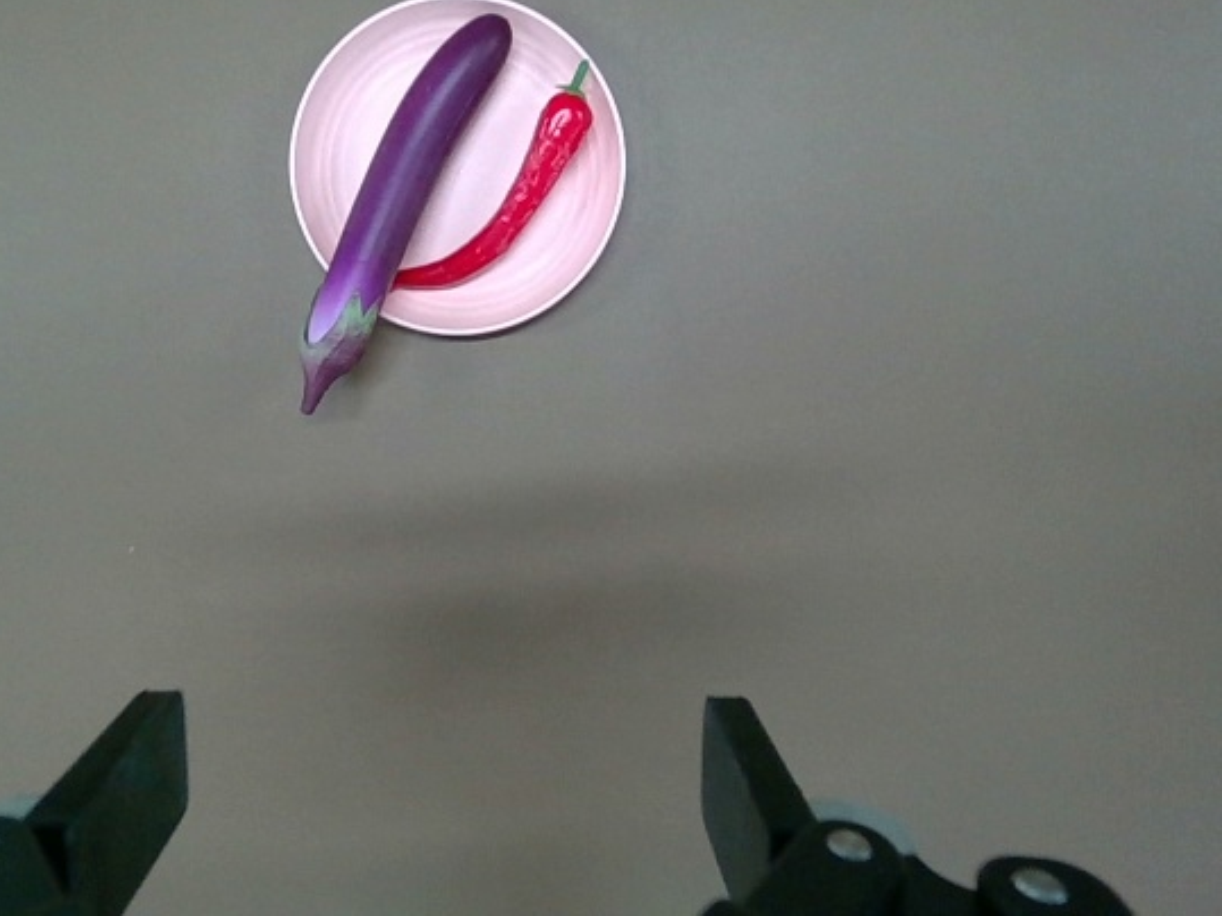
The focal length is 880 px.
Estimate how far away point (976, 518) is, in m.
0.543
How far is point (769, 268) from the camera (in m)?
0.535
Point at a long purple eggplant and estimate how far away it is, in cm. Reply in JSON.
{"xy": [438, 105], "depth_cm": 49.4}
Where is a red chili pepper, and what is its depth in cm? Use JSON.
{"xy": [565, 123], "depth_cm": 50.3}
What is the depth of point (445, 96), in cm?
49.4
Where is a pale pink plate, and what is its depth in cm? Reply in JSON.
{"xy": [357, 87], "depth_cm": 52.5}
